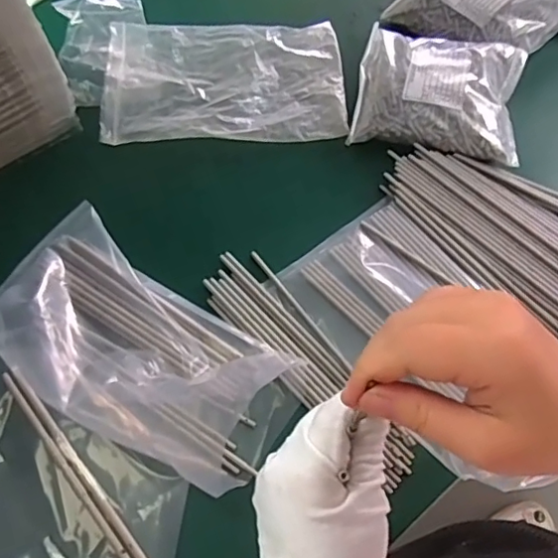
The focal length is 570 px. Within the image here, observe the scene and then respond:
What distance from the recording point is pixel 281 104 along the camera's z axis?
2.289 ft

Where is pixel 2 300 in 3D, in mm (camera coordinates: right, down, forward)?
(-265, 20, 547)

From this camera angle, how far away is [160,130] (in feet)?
2.192

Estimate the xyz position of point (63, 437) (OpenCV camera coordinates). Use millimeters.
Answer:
(-196, 144, 518)

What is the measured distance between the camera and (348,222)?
24.46 inches

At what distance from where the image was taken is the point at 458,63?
26.45 inches

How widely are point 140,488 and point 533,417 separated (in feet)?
1.235

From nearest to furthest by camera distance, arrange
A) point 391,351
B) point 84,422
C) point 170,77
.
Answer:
point 391,351 < point 84,422 < point 170,77

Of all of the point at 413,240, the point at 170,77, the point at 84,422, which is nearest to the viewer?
the point at 84,422

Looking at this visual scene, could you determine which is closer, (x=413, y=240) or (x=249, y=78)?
(x=413, y=240)

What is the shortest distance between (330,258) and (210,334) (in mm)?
150

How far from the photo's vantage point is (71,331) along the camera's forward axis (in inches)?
21.37

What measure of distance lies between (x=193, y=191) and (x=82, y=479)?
0.328 meters

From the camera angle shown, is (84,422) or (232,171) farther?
(232,171)

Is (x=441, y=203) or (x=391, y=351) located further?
(x=441, y=203)

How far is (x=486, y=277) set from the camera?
586 mm

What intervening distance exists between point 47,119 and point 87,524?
1.391 feet

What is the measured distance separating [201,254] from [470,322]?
448 mm

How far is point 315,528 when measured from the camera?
0.876ft

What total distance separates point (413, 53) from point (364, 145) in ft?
0.445

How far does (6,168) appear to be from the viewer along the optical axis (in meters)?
0.647

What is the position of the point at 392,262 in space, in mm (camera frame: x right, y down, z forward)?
(120, -17, 600)

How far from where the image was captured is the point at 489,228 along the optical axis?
603mm
